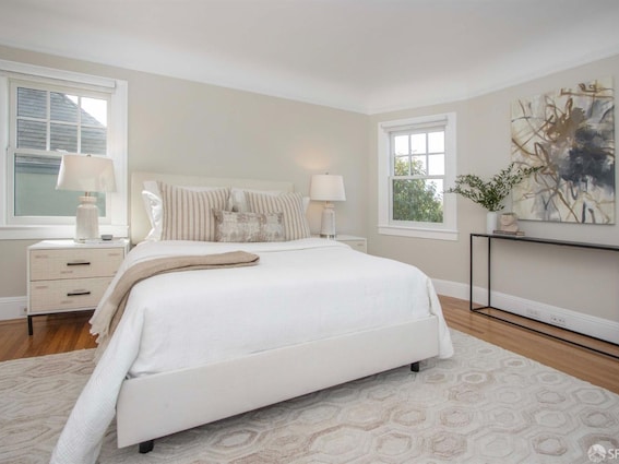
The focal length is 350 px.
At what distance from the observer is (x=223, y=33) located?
301cm

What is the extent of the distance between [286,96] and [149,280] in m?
3.03

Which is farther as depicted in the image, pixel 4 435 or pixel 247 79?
pixel 247 79

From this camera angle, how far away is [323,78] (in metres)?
3.93

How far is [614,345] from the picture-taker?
2589 millimetres

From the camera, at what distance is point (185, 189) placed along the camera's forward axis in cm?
297

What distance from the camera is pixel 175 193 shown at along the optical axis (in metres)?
2.86

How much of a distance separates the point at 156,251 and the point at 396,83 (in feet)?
10.8

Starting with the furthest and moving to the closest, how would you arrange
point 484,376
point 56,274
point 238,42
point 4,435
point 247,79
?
point 247,79, point 238,42, point 56,274, point 484,376, point 4,435

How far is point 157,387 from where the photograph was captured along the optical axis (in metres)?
1.31

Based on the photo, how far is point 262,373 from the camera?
4.99 ft

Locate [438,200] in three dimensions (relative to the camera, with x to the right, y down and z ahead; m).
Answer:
(1.50, -0.37, 4.07)

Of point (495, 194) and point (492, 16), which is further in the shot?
point (495, 194)

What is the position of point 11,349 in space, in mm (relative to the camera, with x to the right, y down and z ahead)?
(-2009, 796, 2381)

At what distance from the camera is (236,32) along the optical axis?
118 inches

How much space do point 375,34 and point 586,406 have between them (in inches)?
116

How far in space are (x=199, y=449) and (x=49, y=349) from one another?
1650 mm

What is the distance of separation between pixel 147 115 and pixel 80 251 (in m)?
1.42

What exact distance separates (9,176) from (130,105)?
1141 mm

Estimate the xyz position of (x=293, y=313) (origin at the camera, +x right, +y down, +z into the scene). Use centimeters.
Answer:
(-8, 38, 162)

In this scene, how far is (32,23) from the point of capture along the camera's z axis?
2.86m

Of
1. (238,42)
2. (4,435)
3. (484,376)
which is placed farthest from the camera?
(238,42)

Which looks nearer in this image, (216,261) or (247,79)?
(216,261)
